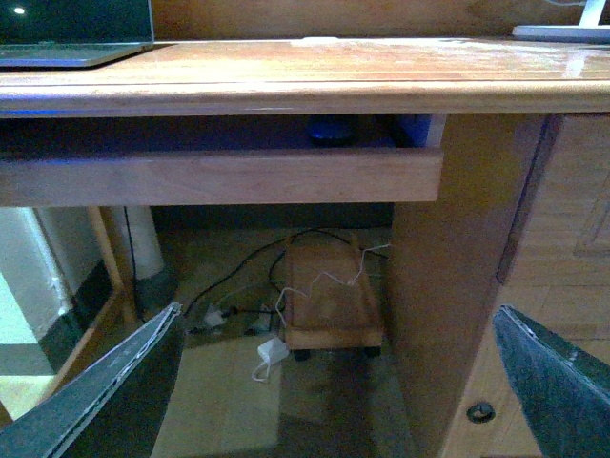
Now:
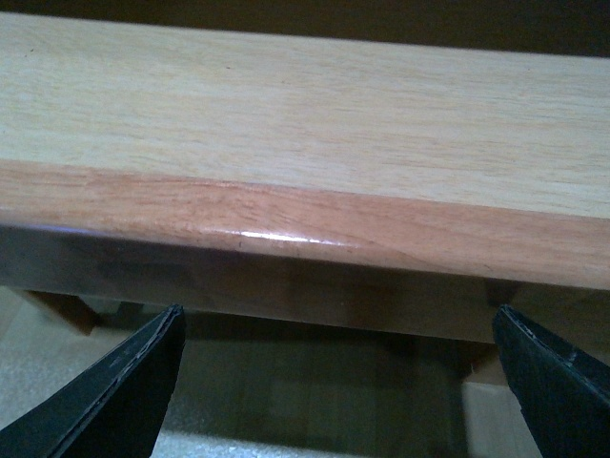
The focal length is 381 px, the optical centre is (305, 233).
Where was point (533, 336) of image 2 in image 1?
on the gripper
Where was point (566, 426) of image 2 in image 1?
on the gripper
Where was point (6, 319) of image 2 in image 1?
out of view
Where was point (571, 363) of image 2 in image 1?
on the gripper
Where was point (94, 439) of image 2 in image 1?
on the gripper
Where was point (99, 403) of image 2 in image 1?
on the gripper
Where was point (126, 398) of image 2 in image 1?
on the gripper
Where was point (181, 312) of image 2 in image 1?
on the gripper
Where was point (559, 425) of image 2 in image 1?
on the gripper
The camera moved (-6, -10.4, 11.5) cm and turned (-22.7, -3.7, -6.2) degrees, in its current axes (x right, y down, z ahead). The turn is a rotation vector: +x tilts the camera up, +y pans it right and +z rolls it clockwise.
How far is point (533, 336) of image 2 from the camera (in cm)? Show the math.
Match in image 1: it moves with the camera, so can't triangulate
Depth ≈ 8.6 cm
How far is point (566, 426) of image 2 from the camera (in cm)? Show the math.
Match in image 1: it moves with the camera, so can't triangulate
Depth ≈ 7.7 cm
